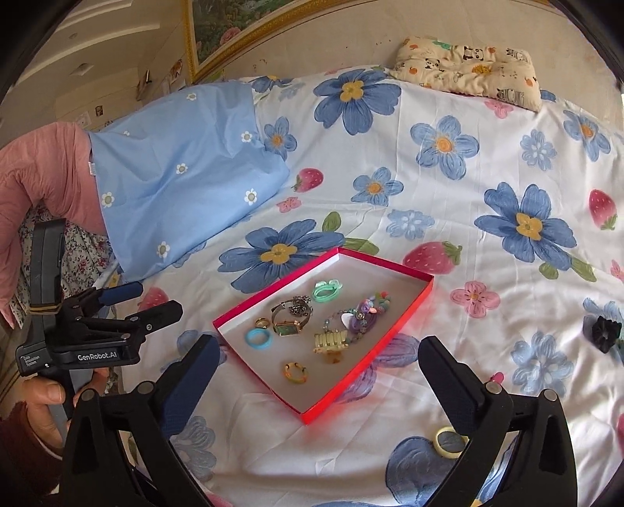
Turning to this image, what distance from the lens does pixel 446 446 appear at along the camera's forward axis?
0.504 feet

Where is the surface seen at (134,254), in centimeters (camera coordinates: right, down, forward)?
(-54.2, -3.6, 56.4)

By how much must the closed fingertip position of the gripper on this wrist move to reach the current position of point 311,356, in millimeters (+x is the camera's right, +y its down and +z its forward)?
(-8, 78, 165)

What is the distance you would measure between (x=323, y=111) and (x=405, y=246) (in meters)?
0.487

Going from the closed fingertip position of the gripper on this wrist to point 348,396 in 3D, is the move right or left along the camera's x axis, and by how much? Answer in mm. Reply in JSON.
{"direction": "right", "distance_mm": 33}

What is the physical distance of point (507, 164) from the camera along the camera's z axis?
0.418 meters

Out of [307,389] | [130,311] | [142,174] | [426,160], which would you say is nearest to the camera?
[307,389]

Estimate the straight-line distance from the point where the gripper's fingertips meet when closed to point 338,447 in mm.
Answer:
140

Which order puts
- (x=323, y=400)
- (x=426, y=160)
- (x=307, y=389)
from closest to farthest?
(x=323, y=400) → (x=307, y=389) → (x=426, y=160)

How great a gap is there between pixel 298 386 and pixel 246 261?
1.143 feet

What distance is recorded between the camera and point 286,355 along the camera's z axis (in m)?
0.300

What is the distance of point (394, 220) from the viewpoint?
542 mm

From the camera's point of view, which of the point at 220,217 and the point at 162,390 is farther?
the point at 220,217

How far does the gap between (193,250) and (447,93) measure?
0.825 meters

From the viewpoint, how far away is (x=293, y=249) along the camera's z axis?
1.777 ft

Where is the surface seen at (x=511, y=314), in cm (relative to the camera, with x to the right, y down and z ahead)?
(29.0, 7.0, 26.5)

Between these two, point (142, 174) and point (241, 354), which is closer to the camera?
point (241, 354)

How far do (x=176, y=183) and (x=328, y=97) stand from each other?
22.34 inches

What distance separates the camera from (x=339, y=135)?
25.15 inches

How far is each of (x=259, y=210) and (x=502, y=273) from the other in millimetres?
674

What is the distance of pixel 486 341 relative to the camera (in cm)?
24.8

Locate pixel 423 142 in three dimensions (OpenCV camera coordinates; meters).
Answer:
(0.273, -0.320, 0.511)

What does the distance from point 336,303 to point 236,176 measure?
0.559m

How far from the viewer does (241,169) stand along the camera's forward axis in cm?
72.5

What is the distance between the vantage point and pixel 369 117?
55.7cm

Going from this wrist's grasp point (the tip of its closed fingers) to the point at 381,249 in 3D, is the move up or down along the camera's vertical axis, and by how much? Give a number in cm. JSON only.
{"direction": "up", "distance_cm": 7.4}
